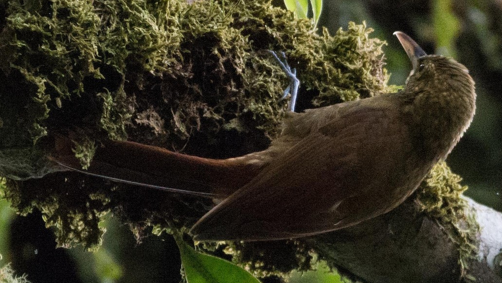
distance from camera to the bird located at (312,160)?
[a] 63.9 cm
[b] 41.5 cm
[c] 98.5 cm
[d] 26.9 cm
b
